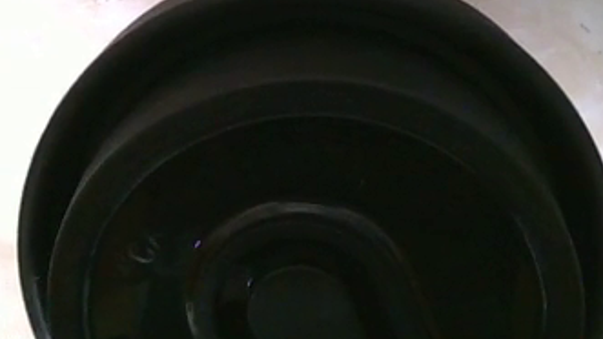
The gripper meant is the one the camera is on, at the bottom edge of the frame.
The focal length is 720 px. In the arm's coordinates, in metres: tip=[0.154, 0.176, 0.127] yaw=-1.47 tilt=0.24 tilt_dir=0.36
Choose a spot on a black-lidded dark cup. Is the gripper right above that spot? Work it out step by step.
Black-lidded dark cup: pixel (321, 243)
Where the gripper would land: (307, 336)
Error right in the image ≈ 0.001 m
Error up in the image ≈ 0.014 m
Image right, in the arm's axes = (cos(yaw), sin(yaw)) = (cos(-1.47), sin(-1.47)) = (0.101, -0.995)
Image up, in the arm's axes = (-sin(yaw), cos(yaw)) = (0.995, 0.101)
Move = error right × image right + error up × image up = 0.001 × (0.101, -0.995) + 0.014 × (0.995, 0.101) = (0.014, 0.000) m
Goal = tip + move = (0.154, 0.176) + (0.014, 0.000) = (0.168, 0.176) m
Length of the move = √(0.014² + 0.000²) = 0.014 m
Lined up (within 0.02 m)? 0.014 < 0.02, so yes
